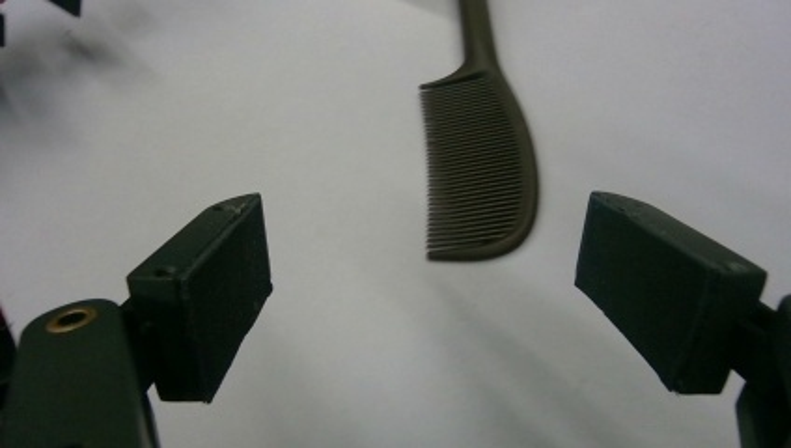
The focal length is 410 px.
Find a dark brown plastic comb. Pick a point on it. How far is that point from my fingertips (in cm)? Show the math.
Where the fingertips would meet: at (426, 247), depth ≈ 11.2 cm
Dark brown plastic comb: at (482, 157), depth ≈ 20.1 cm
Forward = object depth - fingertip depth = 20.1 - 11.2 = 8.9 cm
Right of the fingertips ≈ 3.4 cm
Down from the fingertips ≈ -3.9 cm
Total distance = sqrt(forward^2 + right^2 + down^2) = sqrt(8.9^2 + 3.4^2 + (-3.9)^2) = 10.3 cm
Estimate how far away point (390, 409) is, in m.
0.150
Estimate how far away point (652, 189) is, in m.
0.175
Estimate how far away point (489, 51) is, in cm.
23.8
